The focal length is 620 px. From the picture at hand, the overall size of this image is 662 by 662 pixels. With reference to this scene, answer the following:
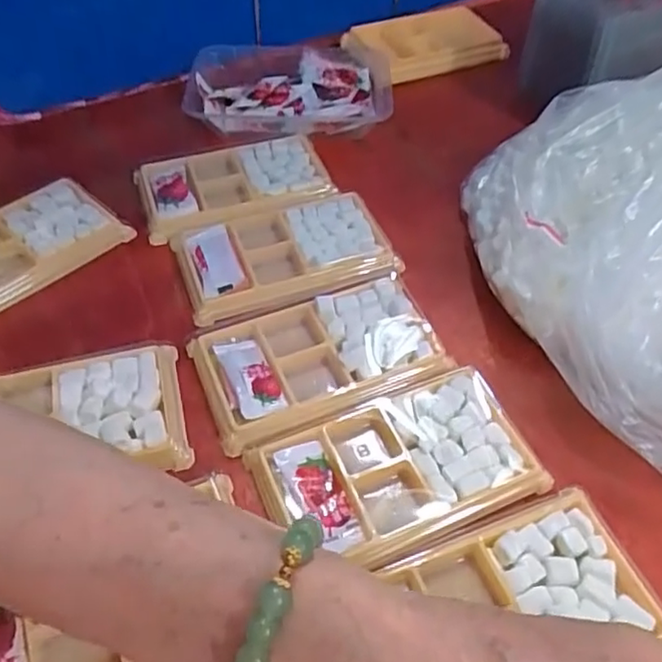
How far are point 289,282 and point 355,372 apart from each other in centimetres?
8.2

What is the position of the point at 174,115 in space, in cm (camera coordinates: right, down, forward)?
(-12.5, -17.1, 49.6)

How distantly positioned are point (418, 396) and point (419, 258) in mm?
123

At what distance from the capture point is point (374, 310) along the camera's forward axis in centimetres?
38.0

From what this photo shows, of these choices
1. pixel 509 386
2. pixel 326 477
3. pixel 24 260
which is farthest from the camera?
pixel 24 260

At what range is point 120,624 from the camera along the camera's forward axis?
19.7 cm

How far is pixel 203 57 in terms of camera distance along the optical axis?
0.602m

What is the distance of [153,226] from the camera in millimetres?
427

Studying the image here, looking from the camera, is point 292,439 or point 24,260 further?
point 24,260

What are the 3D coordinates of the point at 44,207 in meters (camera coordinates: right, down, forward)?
(-0.198, -0.085, 0.432)

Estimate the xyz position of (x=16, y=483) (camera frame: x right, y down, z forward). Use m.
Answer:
(-0.102, 0.050, 0.203)

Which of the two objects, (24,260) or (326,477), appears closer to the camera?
(326,477)

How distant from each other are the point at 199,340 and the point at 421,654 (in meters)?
0.234

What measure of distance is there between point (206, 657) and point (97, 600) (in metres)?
0.039

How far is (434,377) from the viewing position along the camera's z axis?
347 millimetres

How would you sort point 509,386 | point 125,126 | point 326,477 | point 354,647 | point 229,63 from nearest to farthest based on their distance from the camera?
1. point 354,647
2. point 326,477
3. point 509,386
4. point 125,126
5. point 229,63

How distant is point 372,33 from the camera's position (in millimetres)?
605

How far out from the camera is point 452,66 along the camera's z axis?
0.590m

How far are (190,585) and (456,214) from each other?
33.1 centimetres

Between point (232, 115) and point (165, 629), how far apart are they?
419 mm

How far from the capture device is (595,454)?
33.1 centimetres

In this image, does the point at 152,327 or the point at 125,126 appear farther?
the point at 125,126

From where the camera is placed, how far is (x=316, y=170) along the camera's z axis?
1.533 feet
